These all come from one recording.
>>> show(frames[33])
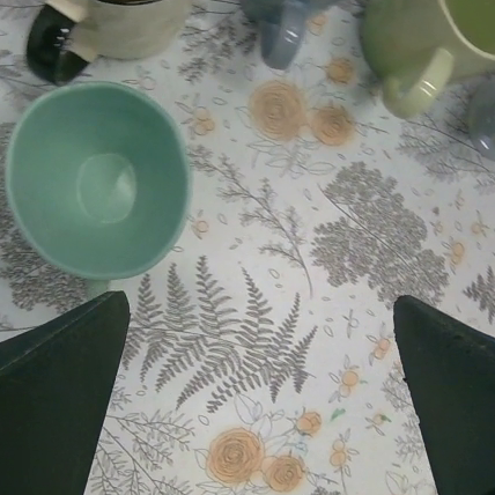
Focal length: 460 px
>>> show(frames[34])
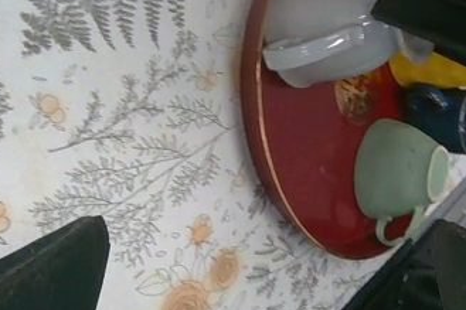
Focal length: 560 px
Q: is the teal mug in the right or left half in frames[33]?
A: left
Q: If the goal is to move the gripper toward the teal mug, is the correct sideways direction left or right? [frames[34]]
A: right
